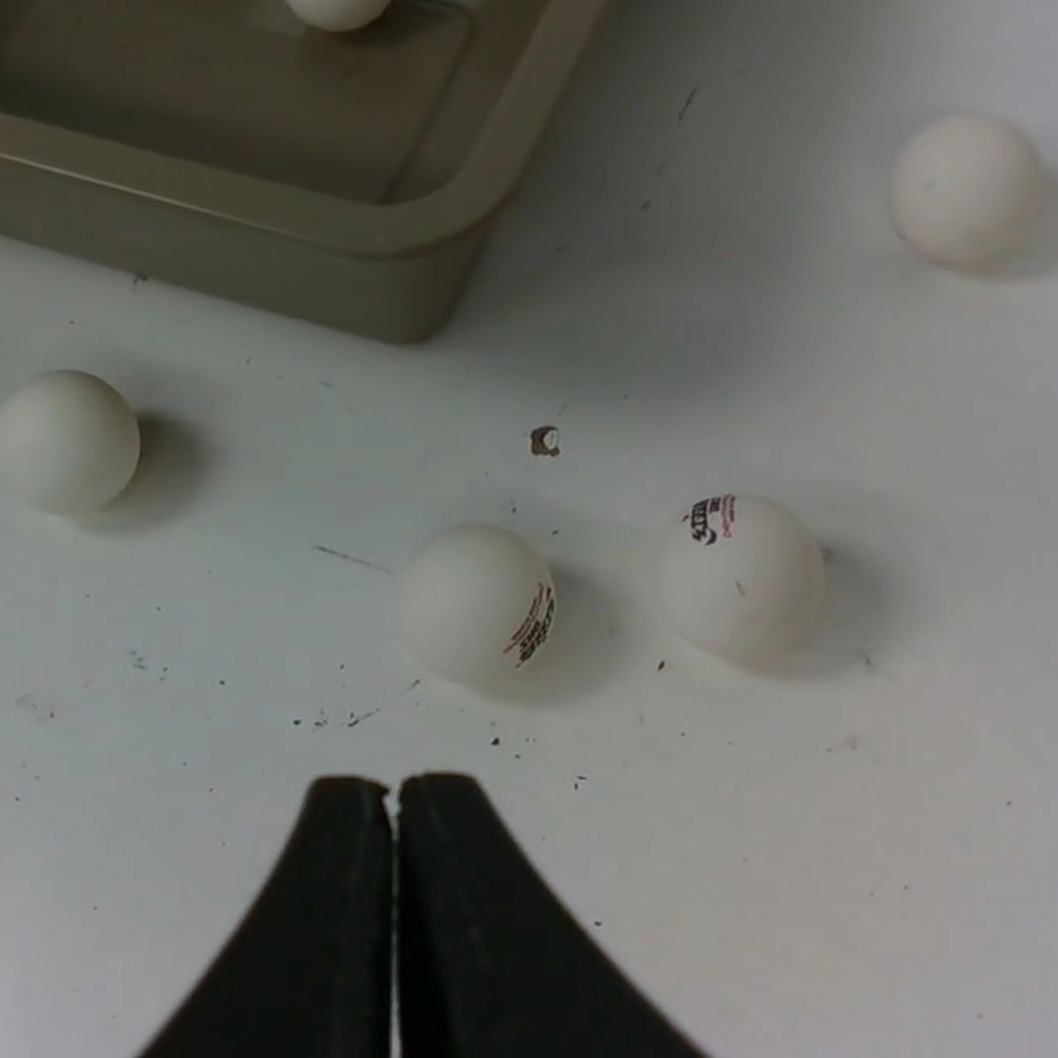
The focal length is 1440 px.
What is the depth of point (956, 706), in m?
0.352
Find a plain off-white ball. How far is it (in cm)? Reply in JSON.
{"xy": [966, 176], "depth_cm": 38.4}
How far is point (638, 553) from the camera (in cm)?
38.2
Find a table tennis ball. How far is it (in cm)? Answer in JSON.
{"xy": [66, 431], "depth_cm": 38.2}
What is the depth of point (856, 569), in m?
0.372
